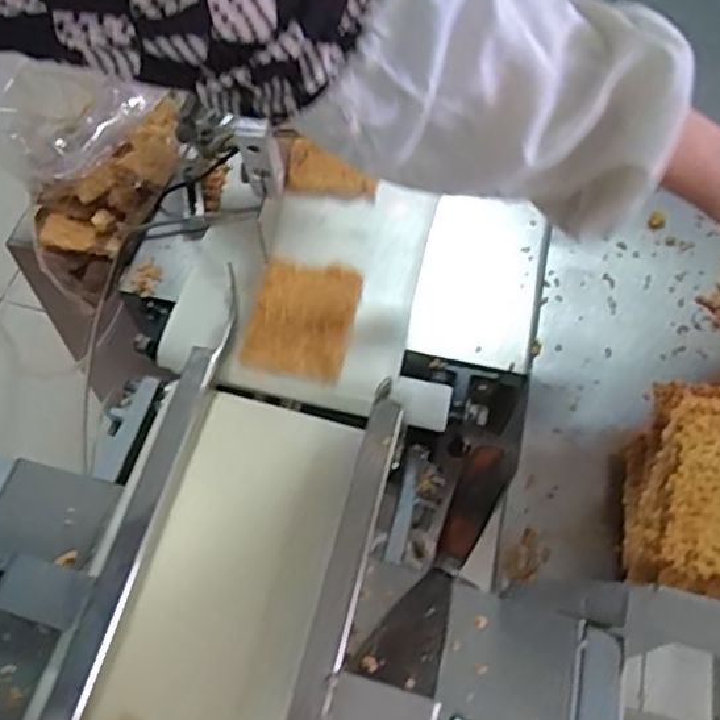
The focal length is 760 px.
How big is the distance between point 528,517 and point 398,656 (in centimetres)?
11.3

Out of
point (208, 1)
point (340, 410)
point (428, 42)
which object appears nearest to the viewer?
point (208, 1)

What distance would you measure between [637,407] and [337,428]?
7.58 inches

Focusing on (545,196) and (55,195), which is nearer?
(545,196)

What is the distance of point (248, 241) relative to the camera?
0.56 m

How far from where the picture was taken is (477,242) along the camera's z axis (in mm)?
575

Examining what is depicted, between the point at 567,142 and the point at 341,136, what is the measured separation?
10.1cm

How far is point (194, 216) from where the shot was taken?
567 millimetres

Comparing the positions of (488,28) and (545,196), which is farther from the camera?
(545,196)

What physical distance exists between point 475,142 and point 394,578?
246 mm

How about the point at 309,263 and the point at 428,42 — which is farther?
the point at 309,263

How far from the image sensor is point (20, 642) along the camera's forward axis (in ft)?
1.37

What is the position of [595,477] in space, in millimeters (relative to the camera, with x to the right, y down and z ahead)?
(143, 71, 482)

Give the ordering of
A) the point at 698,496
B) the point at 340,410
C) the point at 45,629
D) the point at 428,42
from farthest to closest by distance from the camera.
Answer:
the point at 340,410
the point at 45,629
the point at 698,496
the point at 428,42

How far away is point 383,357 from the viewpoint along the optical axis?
0.52 metres

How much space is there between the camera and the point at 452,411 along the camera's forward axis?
50.9 cm

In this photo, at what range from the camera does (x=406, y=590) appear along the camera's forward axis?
1.442ft

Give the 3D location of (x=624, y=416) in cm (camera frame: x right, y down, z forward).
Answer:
(16.8, 3.5, 50.4)

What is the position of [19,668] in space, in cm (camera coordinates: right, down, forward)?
(-18.6, 16.8, 41.0)

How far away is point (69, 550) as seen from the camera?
1.434ft

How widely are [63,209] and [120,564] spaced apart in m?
0.35

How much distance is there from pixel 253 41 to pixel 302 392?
280 millimetres

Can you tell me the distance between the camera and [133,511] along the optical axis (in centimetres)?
44.6
